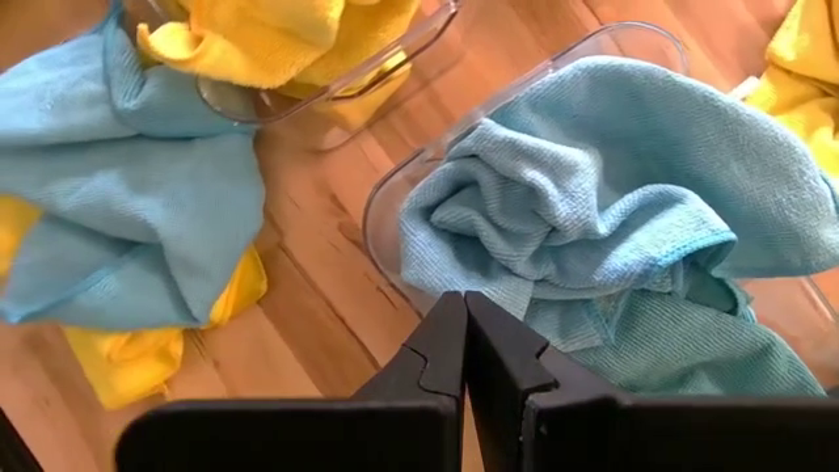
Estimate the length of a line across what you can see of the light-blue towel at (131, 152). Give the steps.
True size ≈ 17.1 cm
Endpoints: (131, 45), (131, 328)
Size in the image = 328 - 45 = 283 px
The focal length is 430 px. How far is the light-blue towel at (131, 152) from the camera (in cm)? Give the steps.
Depth = focal length · true size / size in the image = 430 · 17.1 / 283 = 26.0 cm
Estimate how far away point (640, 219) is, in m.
0.197
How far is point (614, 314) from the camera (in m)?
0.218
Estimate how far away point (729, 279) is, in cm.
21.7
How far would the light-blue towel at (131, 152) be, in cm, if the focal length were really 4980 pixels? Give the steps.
Depth = focal length · true size / size in the image = 4980 · 17.1 / 283 = 300.9 cm
